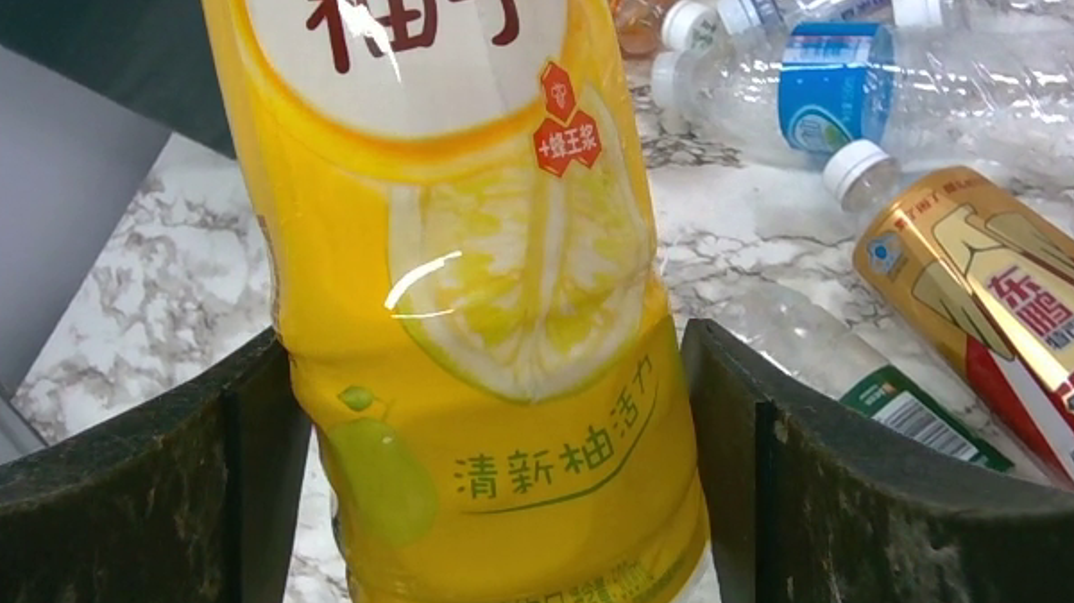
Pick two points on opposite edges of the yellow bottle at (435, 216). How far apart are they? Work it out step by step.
True span ≈ 5.3 cm
Edges: (273, 254), (641, 169)
Apparent span = √((641 - 273)² + (254 - 169)²) = 378 px
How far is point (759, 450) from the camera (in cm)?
10.1
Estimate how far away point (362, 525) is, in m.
0.109
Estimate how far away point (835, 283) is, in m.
0.377
